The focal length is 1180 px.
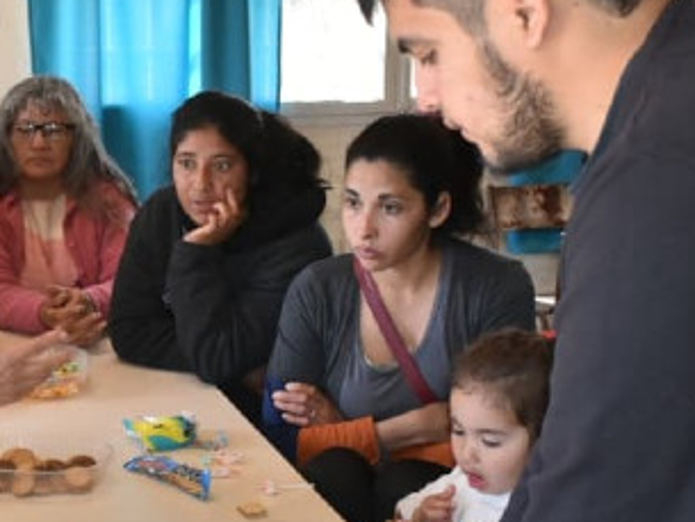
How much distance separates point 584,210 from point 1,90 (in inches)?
150

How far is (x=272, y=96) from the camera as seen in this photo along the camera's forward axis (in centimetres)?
467

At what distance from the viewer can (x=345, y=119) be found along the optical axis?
195 inches

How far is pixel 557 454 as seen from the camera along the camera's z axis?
862mm

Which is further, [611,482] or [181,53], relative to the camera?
[181,53]

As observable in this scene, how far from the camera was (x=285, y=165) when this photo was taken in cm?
281

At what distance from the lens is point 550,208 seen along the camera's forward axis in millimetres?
5243

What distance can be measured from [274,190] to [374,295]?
496mm

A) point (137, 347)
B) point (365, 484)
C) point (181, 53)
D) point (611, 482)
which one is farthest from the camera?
point (181, 53)

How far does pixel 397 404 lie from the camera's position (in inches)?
93.0

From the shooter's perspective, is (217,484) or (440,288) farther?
(440,288)

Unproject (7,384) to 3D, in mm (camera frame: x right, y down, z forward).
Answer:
(-521, 189, 1758)

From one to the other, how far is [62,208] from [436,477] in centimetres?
160

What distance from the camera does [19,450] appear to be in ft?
6.24

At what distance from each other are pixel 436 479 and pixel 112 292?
100cm

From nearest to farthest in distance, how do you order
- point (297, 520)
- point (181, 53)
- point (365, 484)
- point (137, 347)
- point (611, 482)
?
point (611, 482), point (297, 520), point (365, 484), point (137, 347), point (181, 53)

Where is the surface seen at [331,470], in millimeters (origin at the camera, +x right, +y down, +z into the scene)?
(-30, 382, 2159)

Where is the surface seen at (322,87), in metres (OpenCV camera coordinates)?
(-0.11, -0.71, 4.94)

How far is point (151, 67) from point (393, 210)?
2.36 metres

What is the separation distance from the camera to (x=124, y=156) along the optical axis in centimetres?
451

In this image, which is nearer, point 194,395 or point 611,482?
point 611,482

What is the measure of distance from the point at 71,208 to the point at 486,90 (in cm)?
248

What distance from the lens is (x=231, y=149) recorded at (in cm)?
274
